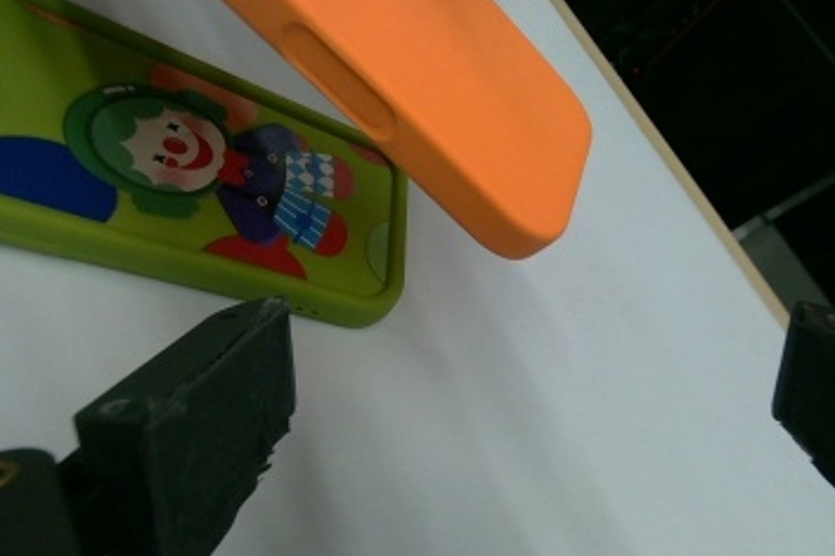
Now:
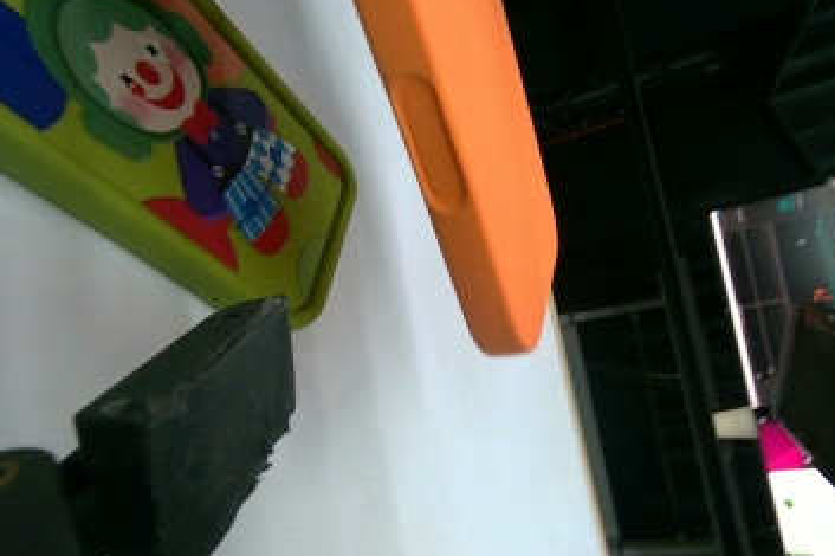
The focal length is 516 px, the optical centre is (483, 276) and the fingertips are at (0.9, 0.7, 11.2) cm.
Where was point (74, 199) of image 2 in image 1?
[152, 266]
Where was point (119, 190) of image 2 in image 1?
[179, 246]
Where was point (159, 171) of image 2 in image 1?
[209, 219]
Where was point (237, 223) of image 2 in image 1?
[294, 238]
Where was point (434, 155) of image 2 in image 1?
[352, 91]
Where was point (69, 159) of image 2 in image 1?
[132, 236]
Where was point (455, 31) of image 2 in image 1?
out of view
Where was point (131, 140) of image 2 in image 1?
[178, 204]
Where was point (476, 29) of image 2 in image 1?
out of view
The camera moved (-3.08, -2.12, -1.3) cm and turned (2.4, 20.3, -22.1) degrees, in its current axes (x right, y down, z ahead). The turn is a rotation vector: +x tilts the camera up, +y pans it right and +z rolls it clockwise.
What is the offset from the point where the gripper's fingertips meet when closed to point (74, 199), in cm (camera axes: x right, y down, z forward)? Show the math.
Same point in image 1: (152, 266)
Lens distortion: small
Without the rotation = (152, 266) rotated by (-2.4, -20.3, 22.1) degrees = (-151, 74)
Disparity in x = -151 − 74 = -225 px
Pixels from centre = -151 − 483 = -634 px
Depth = (focal length × move right − pixels from centre × move ahead) ÷ disparity = (516 × (-3.08) − (-634) × (-1.3)) ÷ (-225) = (-1589.28 − 824.2) ÷ (-225) = -2413.48 ÷ (-225) = 10.7 cm
Right of the camera = (x − centre x) × depth ÷ focal length = (74 − 483) × 10.7 ÷ 516 = -8.5 cm
Down from the camera = (y − centre y) × depth ÷ focal length = (199 − 276) × 10.7 ÷ 516 = -1.6 cm
Offset = (right, down, depth) − fingertips = (-8.5, -1.6, 10.7) − (0.9, 0.7, 11.2) = (-9.4, -2.3, -0.5) cm
Is that point where the fingertips would close? no
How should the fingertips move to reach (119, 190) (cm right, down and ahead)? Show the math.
Same point in image 1: (179, 246)
Lens distortion: small
Without the rotation = (179, 246) rotated by (-2.4, -20.3, 22.1) degrees = (-92, 68)
Disparity in x = -92 − 119 = -211 px
Pixels from centre = -92 − 483 = -575 px
Depth = (focal length × move right − pixels from centre × move ahead) ÷ disparity = (516 × (-3.08) − (-575) × (-1.3)) ÷ (-211) = (-1589.28 − 747.5) ÷ (-211) = -2336.78 ÷ (-211) = 11.1 cm
Right of the camera = (x − centre x) × depth ÷ focal length = (119 − 483) × 11.1 ÷ 516 = -7.8 cm
Down from the camera = (y − centre y) × depth ÷ focal length = (190 − 276) × 11.1 ÷ 516 = -1.9 cm
Offset = (right, down, depth) − fingertips = (-7.8, -1.9, 11.1) − (0.9, 0.7, 11.2) = (-8.7, -2.6, -0.1) cm
Is that point where the fingertips would close? no
